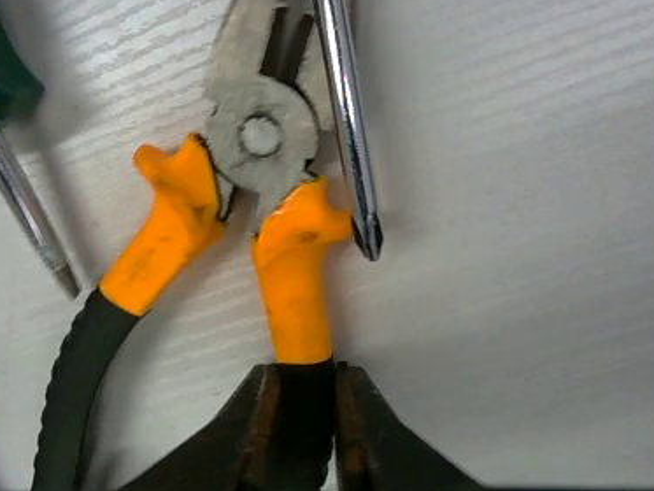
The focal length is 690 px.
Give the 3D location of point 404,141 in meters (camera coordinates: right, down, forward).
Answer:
(0.015, -0.020, 0.138)

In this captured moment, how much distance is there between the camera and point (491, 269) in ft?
0.461

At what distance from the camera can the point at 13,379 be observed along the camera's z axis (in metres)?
0.156

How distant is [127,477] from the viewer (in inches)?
6.21

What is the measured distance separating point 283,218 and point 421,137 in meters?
0.032

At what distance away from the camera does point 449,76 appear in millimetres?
135

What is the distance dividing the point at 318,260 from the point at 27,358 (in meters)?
0.074

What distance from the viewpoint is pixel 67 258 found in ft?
0.480

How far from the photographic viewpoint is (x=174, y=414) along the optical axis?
15.4 cm

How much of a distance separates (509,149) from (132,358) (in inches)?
3.60

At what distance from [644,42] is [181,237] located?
9.3 cm

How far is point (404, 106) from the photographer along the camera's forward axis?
136 mm

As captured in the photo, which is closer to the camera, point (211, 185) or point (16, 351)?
point (211, 185)

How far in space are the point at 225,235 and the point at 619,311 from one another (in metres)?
0.082

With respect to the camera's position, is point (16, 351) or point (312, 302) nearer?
point (312, 302)

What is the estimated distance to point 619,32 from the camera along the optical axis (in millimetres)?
130

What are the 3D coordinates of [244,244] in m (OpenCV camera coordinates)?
(-0.017, 0.000, 0.145)

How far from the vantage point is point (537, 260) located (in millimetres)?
139

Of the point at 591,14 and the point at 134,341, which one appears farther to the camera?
the point at 134,341

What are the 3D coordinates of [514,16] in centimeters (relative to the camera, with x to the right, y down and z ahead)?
(3.5, -4.2, 13.1)
